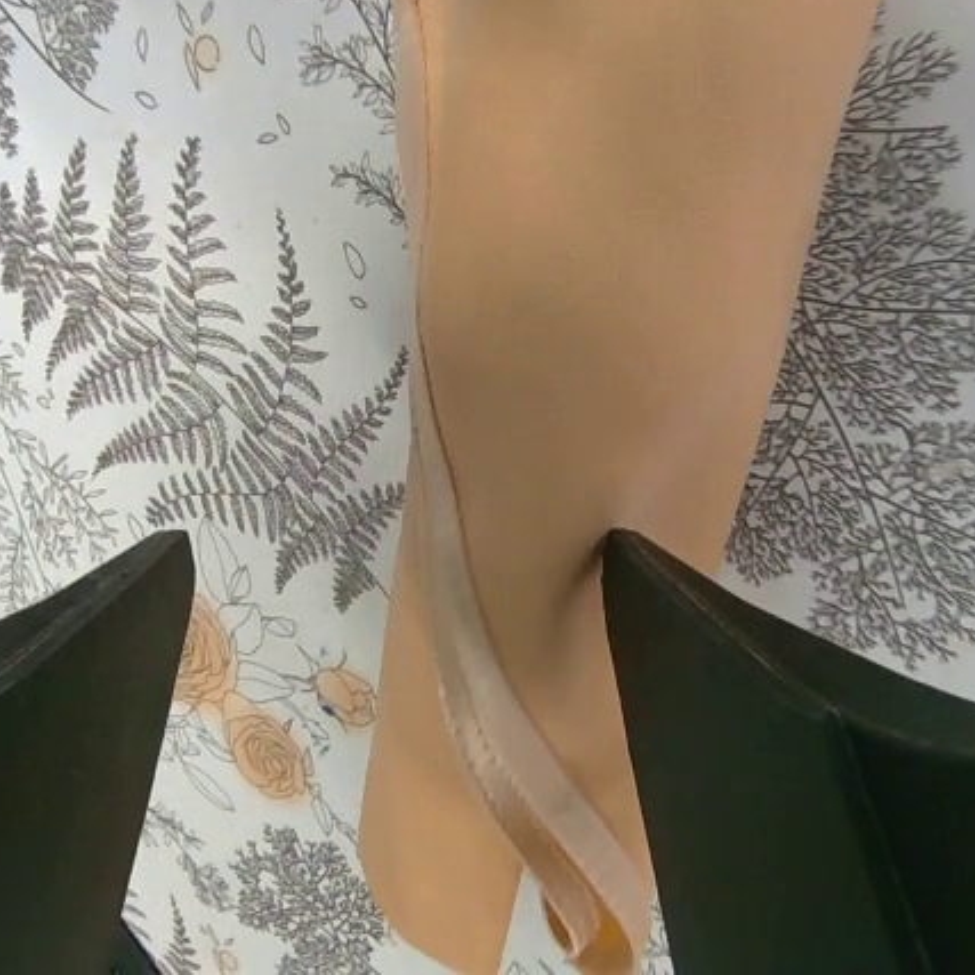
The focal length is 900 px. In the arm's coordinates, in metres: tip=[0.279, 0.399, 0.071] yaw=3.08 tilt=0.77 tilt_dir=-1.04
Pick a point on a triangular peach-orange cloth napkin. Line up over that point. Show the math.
Triangular peach-orange cloth napkin: pixel (633, 51)
Where the gripper would land: (414, 538)
Gap right in the image ≈ 0.032 m
Gap up in the image ≈ 0.077 m
Image right, in the arm's axes = (cos(yaw), sin(yaw)) = (cos(3.08), sin(3.08)) = (-0.998, 0.062)
Image up, in the arm's axes = (-sin(yaw), cos(yaw)) = (-0.062, -0.998)
Move = gap right * image right + gap up * image up = 0.032 * (-0.998, 0.062) + 0.077 * (-0.062, -0.998) = (-0.037, -0.075) m
Target = tip + move = (0.279, 0.399) + (-0.037, -0.075) = (0.242, 0.324) m
Distance to move = sqrt((-0.037)^2 + (-0.075)^2) = 0.084 m
Lined up already (within 0.02 m)? 0.084 >= 0.02, so no
